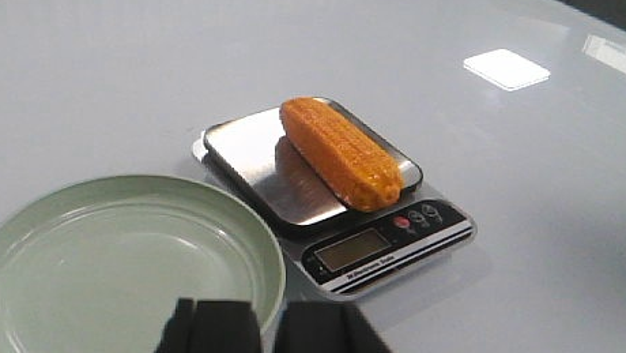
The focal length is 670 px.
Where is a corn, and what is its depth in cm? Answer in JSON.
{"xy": [354, 166], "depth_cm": 46.1}
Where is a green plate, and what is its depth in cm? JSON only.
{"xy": [79, 282], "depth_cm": 44.5}
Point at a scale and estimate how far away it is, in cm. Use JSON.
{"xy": [347, 250], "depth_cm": 46.7}
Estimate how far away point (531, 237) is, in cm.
53.4
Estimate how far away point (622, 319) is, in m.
0.472
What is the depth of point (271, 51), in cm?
75.9
